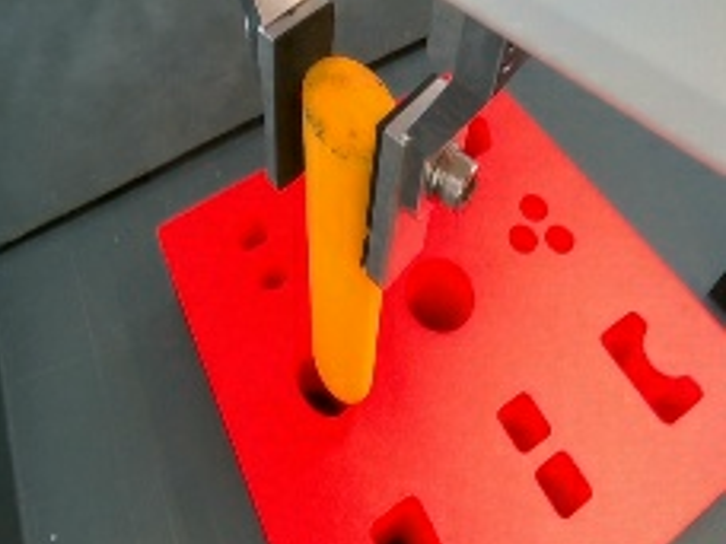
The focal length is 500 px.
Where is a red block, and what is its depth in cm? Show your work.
Location: (542, 418)
Opposite edges: (248, 487), (708, 317)
Size in the image = √((708 − 248)² + (487 − 317)²) = 490 px
True size ≈ 23.2 cm
Distance = focal length × true size ÷ size in the image = 500 × 23.2 ÷ 490 = 23.7 cm
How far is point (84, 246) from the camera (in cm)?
34.3
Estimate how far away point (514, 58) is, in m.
0.101
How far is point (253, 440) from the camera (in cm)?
22.5
